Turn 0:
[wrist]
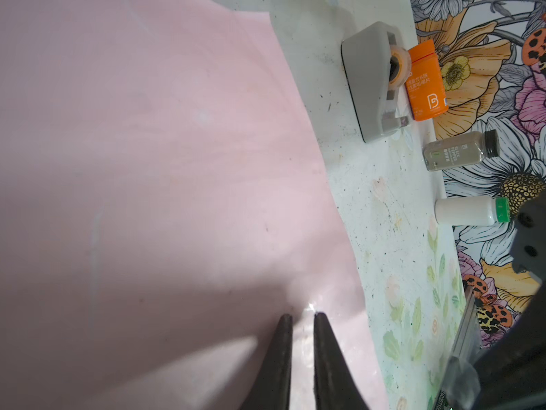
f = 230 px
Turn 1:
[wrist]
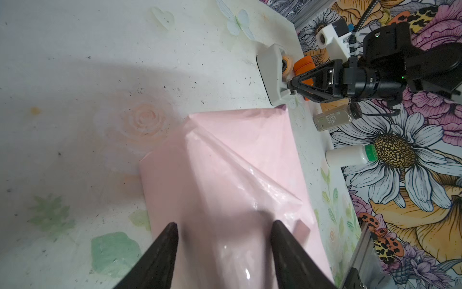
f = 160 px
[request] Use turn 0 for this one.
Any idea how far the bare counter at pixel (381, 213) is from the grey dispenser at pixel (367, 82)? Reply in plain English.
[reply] Going straight from the bare counter at pixel (381, 213) to the grey dispenser at pixel (367, 82) covers 154 millimeters.
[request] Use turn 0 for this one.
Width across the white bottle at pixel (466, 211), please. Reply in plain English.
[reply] Edge to edge, the white bottle at pixel (466, 211) spans 49 millimeters.
